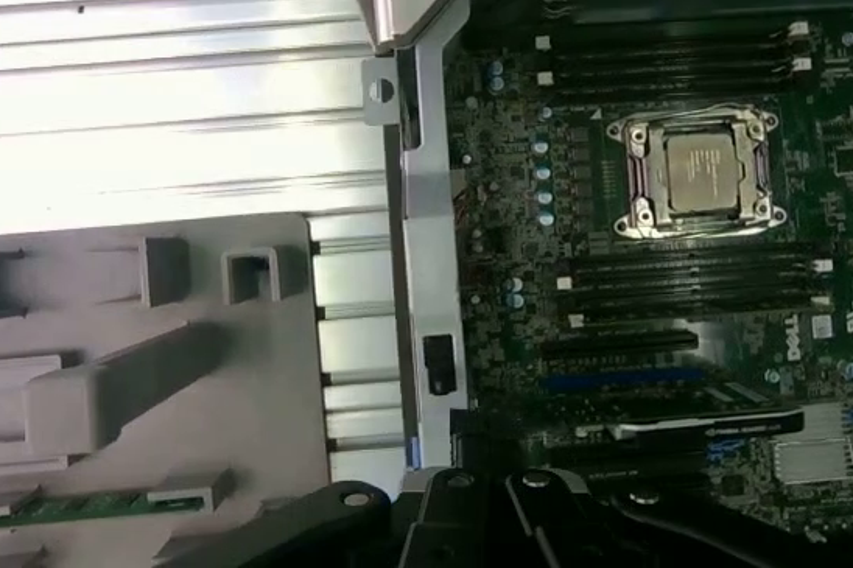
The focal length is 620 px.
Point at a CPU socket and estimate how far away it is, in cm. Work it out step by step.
Position in the image: (701, 185)
Endpoints: (629, 177), (767, 167)
Apparent size = √((767 - 629)² + (177 - 167)²) = 138 px
Actual size ≈ 8.1 cm
Distance = focal length × actual size / apparent size = 620 × 8.1 / 138 = 36.4 cm
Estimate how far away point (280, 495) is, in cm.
36.1
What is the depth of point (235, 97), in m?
0.375
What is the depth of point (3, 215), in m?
0.370
